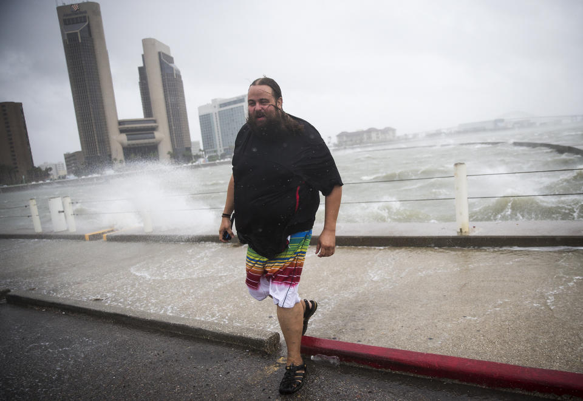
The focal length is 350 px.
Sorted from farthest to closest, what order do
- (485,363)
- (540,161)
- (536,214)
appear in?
(540,161) > (536,214) > (485,363)

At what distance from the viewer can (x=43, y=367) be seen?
2689mm

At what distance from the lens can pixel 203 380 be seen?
2.31 metres

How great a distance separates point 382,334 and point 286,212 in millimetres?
1329

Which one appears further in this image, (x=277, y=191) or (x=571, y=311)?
(x=571, y=311)

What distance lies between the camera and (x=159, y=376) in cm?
242

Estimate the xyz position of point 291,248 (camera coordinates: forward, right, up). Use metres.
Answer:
(2.18, 0.00, -0.30)

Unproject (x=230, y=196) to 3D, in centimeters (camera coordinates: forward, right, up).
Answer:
(256, -44, 3)

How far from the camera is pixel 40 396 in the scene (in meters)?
2.30

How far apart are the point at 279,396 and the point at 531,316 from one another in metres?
2.04

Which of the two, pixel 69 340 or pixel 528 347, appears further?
pixel 69 340

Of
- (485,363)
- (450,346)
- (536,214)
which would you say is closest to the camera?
(485,363)

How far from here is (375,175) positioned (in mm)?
30031

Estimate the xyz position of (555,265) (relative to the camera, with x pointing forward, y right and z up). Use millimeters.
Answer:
(3709, 2783, -681)

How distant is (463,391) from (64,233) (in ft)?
31.4

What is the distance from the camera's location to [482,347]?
2357 mm

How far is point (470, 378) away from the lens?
2.02 m

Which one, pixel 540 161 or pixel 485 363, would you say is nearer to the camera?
pixel 485 363

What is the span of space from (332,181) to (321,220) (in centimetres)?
860

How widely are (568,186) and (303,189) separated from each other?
15432 mm

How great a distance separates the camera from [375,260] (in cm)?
462

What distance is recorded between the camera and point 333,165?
2.27 meters

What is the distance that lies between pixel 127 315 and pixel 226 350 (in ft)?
4.10
